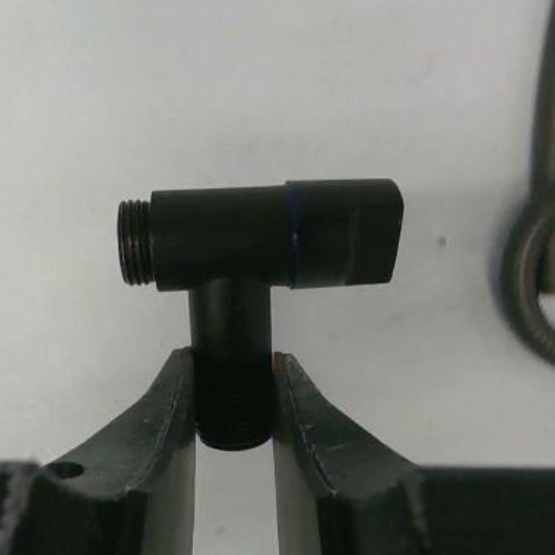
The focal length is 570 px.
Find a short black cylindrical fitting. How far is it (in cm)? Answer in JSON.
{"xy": [230, 310], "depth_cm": 13.4}
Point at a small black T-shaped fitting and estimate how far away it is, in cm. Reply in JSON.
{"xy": [224, 244], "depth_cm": 12.9}
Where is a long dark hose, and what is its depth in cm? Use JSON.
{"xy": [542, 262], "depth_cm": 22.7}
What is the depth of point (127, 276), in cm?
13.3
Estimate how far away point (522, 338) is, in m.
0.230
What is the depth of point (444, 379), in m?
0.234
